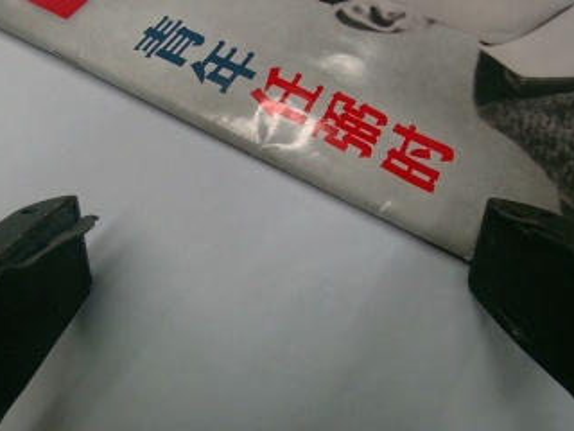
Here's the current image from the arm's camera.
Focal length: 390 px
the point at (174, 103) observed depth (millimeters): 111
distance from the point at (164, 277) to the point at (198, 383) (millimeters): 26
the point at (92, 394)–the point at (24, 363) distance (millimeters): 27
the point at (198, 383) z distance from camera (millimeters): 86
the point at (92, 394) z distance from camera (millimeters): 83
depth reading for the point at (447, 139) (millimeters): 113
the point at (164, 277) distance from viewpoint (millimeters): 94
